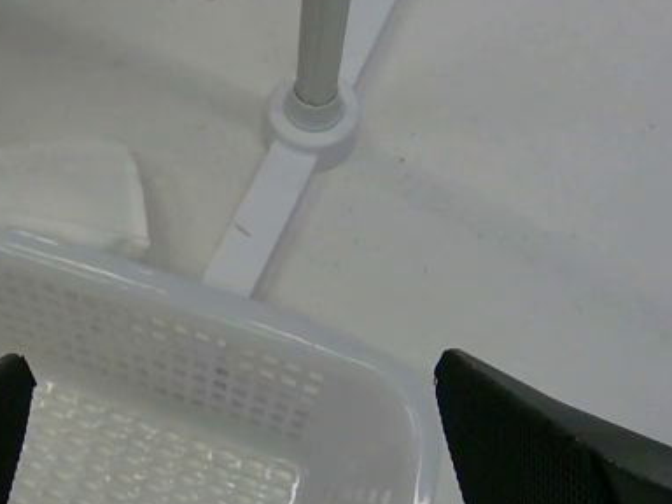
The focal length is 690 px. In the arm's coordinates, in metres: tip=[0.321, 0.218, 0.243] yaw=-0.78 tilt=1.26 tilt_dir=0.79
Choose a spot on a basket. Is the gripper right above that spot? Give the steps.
Basket: pixel (223, 487)
Going straight down, the gripper lands at: (246, 466)
Error right in the image ≈ -0.011 m
Error up in the image ≈ -0.010 m
Image right, in the arm's axes = (cos(yaw), sin(yaw)) = (cos(-0.78), sin(-0.78)) = (0.711, -0.703)
Image up, in the arm's axes = (-sin(yaw), cos(yaw)) = (0.703, 0.711)
Move = error right × image right + error up × image up = -0.011 × (0.711, -0.703) + (-0.010) × (0.703, 0.711) = (-0.015, 0.001) m
New position = tip + move = (0.321, 0.218) + (-0.015, 0.001) = (0.306, 0.219) m
Length of the move = √((-0.015)² + 0.001²) = 0.015 m
Lined up (within 0.02 m)? 0.015 < 0.02, so yes
